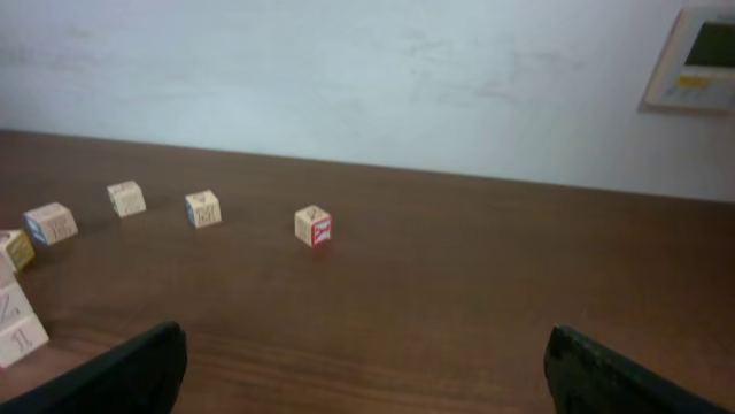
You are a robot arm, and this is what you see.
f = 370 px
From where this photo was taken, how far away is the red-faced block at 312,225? Its depth is about 40.8 centimetres.
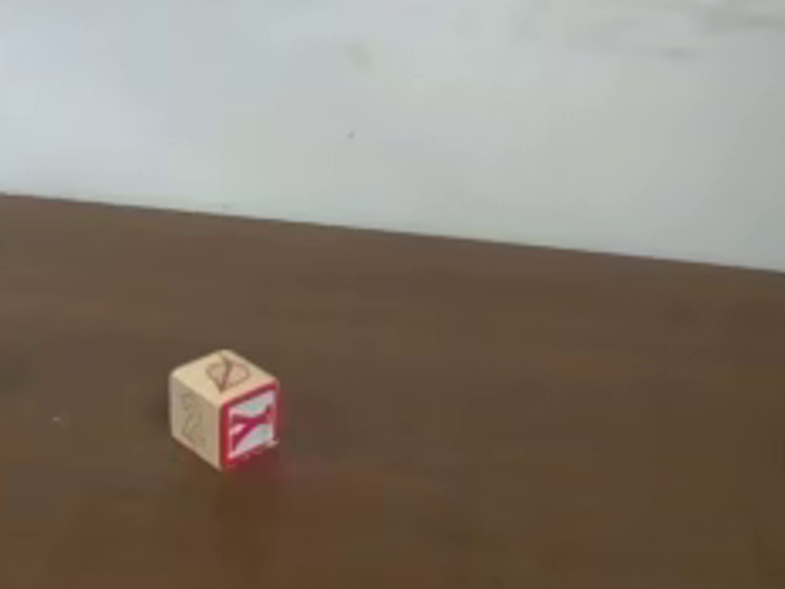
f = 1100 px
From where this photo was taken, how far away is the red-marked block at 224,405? Its depth is about 40.4 centimetres.
